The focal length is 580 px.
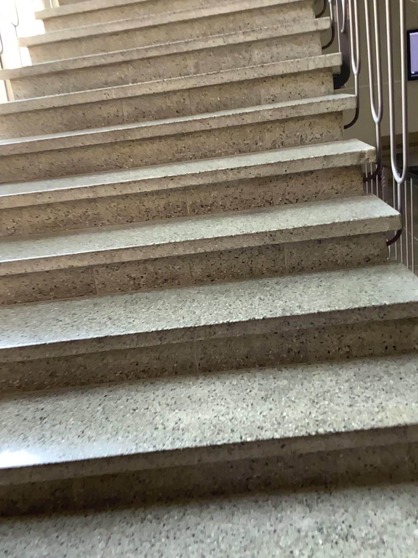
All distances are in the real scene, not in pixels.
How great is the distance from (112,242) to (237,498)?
947 mm

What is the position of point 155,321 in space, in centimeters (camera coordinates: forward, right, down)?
(157, -15, 11)

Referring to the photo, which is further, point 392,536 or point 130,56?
point 130,56

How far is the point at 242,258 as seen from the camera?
1806 mm

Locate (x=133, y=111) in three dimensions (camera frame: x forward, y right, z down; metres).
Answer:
(2.55, -0.34, -0.75)

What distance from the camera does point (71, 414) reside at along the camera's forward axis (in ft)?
4.86

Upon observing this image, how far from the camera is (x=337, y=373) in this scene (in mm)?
1519

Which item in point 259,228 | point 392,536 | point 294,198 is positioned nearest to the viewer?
point 392,536

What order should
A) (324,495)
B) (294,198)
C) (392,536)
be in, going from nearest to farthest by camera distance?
(392,536) → (324,495) → (294,198)

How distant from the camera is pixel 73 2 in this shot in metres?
3.78

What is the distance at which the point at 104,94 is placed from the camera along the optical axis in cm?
262

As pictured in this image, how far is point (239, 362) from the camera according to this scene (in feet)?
5.22

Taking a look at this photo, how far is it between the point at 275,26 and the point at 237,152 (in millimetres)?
992

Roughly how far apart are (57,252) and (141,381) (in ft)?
1.79

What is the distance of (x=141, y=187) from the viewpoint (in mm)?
2045

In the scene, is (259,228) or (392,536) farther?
(259,228)

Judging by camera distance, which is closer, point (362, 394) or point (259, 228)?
point (362, 394)

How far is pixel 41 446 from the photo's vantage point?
1350 mm

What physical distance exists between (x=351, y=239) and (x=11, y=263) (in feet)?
3.57

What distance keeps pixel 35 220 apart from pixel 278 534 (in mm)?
1383

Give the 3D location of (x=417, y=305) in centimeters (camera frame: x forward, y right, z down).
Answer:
(153, 54, 7)

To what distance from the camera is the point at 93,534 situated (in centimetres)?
128

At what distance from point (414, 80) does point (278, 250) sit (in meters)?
0.61
